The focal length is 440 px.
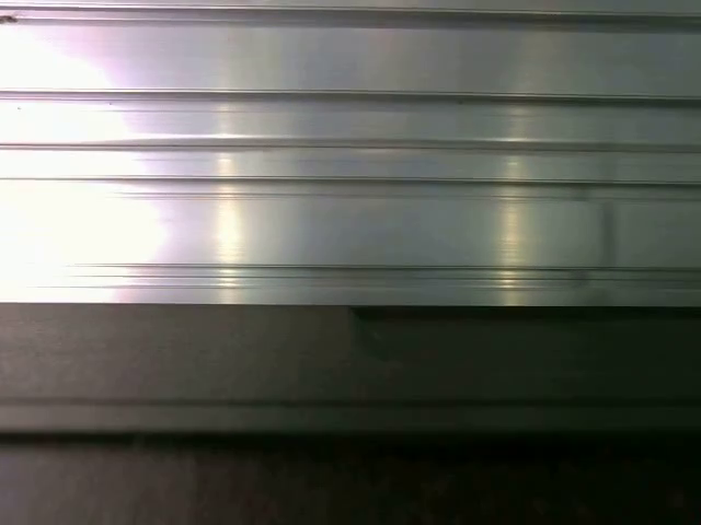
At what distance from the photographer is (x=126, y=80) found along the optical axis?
199 mm

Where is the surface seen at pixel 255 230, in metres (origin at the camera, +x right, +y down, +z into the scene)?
(-0.048, -0.020, 0.226)

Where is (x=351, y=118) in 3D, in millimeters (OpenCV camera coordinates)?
(1, -72, 207)

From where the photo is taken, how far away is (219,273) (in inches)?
9.02

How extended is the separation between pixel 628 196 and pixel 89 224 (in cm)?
28.4

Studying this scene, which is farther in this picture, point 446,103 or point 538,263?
point 538,263

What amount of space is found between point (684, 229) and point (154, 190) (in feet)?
0.913

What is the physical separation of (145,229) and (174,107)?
64 millimetres

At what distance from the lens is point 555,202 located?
229 mm

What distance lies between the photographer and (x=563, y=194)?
0.747ft

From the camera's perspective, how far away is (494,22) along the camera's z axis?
20.0cm

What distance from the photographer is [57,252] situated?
8.94 inches

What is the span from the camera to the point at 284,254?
229mm

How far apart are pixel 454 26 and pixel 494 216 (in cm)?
9.4

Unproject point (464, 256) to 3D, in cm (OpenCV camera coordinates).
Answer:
(6.2, -0.7, 23.0)

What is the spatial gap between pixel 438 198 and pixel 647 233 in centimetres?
11.4

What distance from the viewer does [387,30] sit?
199 millimetres

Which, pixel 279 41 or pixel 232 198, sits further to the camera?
pixel 232 198

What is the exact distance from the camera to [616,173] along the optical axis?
0.720 feet

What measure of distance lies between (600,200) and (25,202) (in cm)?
30.3
